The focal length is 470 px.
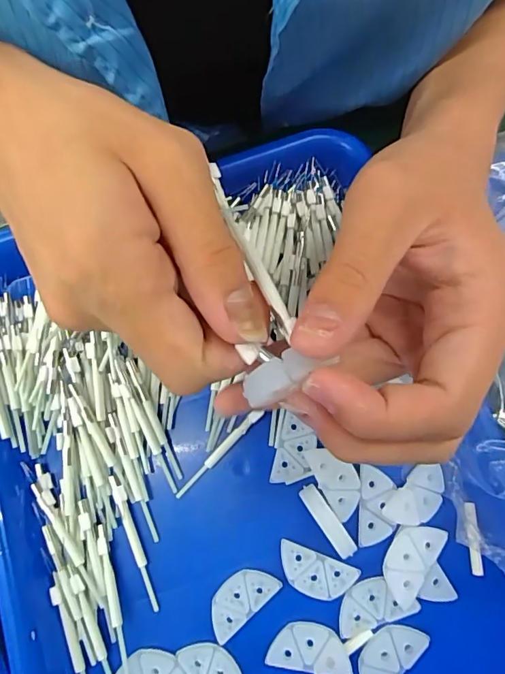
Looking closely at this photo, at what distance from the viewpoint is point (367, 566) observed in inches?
9.09

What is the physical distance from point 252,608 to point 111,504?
3.48 inches

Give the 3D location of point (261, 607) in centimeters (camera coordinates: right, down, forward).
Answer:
(0.4, 13.2, 22.9)

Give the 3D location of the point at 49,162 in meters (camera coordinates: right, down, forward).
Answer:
(-0.064, -0.055, 0.147)

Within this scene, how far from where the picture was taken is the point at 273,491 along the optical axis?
24.7cm

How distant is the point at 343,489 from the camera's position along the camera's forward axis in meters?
0.24

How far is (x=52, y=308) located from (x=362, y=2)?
17.7 centimetres

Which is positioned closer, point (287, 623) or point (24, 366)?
point (287, 623)

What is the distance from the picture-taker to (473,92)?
0.661 feet

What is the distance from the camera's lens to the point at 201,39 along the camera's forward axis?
0.711ft

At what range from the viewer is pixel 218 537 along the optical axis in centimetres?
24.3

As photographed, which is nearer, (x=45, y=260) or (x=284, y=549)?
(x=45, y=260)

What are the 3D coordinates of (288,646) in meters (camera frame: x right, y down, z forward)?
(0.017, 0.147, 0.223)

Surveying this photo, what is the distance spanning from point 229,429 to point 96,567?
9.5cm

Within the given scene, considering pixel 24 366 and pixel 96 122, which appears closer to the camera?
pixel 96 122

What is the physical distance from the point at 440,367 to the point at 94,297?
0.11 m

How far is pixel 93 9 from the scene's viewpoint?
0.17 meters

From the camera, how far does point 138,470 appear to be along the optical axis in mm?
249

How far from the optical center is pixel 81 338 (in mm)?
252

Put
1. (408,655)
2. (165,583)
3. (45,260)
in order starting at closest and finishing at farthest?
(45,260) < (408,655) < (165,583)

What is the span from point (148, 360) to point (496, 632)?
22.1 cm

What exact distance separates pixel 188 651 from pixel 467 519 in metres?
0.15

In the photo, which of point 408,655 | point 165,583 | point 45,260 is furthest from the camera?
point 165,583
